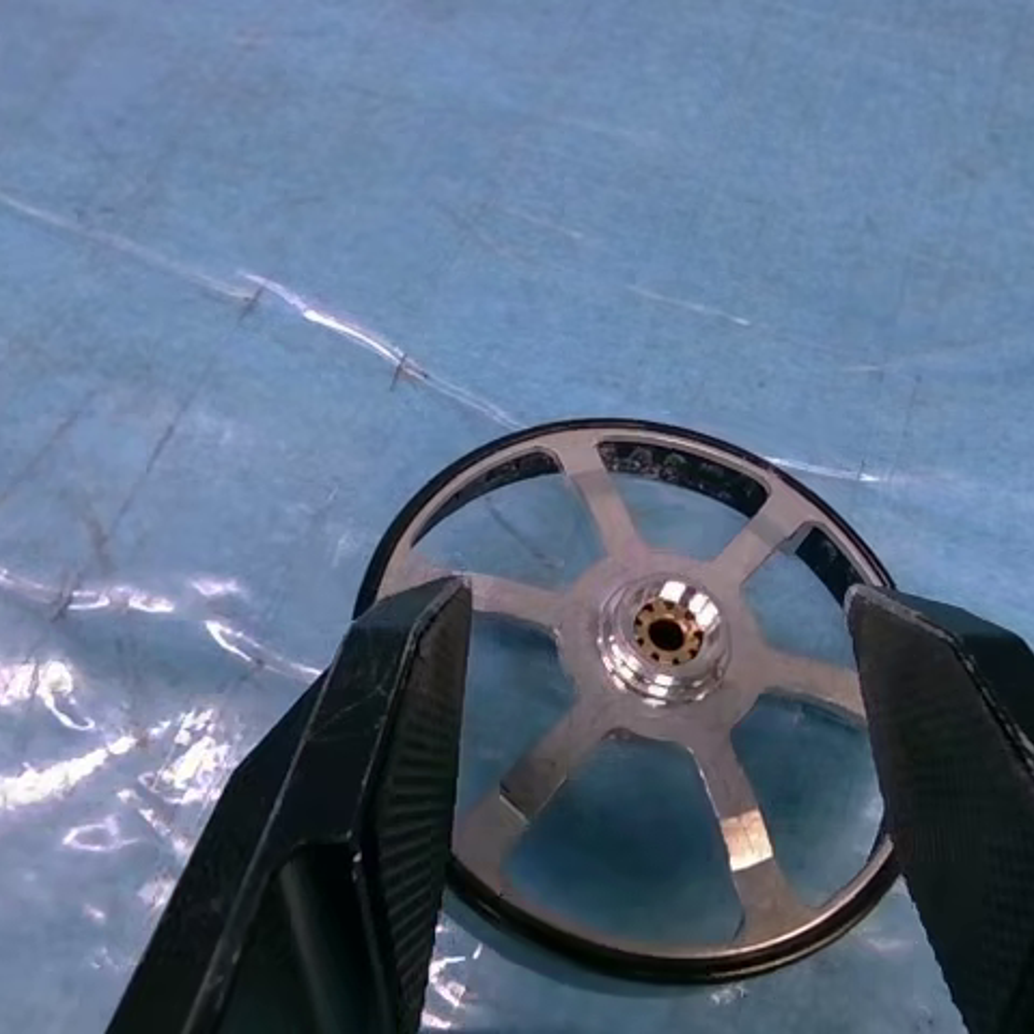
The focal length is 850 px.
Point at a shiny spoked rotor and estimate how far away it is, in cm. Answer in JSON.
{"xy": [666, 658], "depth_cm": 12.4}
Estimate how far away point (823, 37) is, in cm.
20.2
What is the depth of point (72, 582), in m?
0.150
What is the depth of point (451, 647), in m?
0.092
